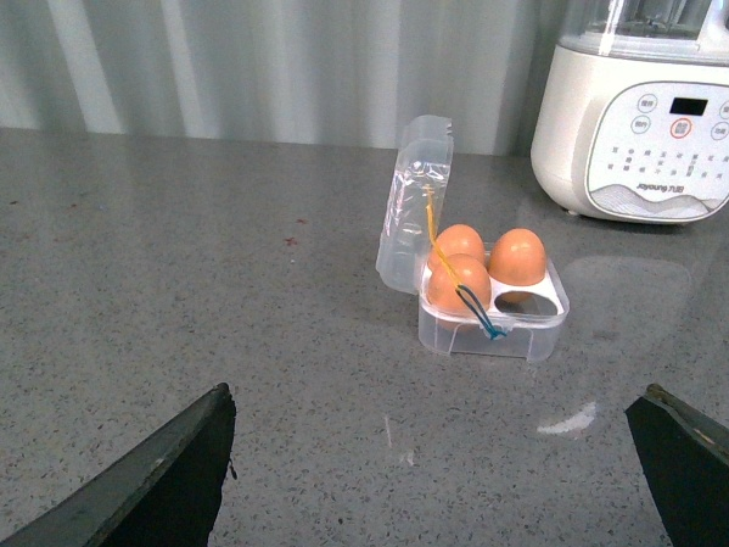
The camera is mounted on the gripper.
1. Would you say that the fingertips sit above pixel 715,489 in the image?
Yes.
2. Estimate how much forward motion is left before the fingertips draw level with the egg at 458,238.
9.6 inches.
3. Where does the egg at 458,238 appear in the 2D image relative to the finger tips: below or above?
Above.
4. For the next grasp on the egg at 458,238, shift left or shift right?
Right.
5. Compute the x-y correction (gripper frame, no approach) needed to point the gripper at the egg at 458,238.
Right: 1.6 inches; down: 2.6 inches.
